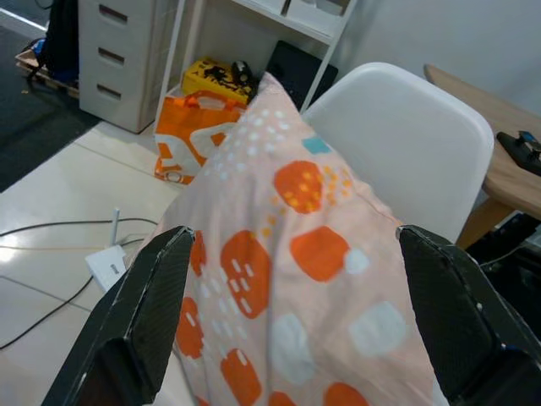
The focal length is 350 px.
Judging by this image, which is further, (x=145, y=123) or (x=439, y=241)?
(x=145, y=123)

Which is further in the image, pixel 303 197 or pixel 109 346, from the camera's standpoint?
pixel 303 197

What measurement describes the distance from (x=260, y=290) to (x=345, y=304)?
0.324ft

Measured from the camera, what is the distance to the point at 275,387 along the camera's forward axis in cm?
34.1

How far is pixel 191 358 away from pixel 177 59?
1147mm

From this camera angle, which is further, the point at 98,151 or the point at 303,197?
the point at 98,151

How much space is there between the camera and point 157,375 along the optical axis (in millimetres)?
80

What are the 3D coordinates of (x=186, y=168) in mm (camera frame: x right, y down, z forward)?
(-295, -112, 1180)

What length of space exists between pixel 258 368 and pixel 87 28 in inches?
46.67

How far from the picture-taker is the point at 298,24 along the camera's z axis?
1.075m

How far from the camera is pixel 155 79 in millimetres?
1246

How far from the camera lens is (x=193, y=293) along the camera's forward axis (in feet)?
1.445

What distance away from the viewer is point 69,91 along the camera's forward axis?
4.261ft

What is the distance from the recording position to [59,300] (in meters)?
0.836

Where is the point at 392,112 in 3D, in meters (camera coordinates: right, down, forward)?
(0.200, -0.147, 0.567)

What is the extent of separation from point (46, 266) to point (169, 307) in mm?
975

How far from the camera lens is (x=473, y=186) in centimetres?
54.3

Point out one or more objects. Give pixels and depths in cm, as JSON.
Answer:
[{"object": "pillow", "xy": [288, 244], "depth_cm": 36.1}]
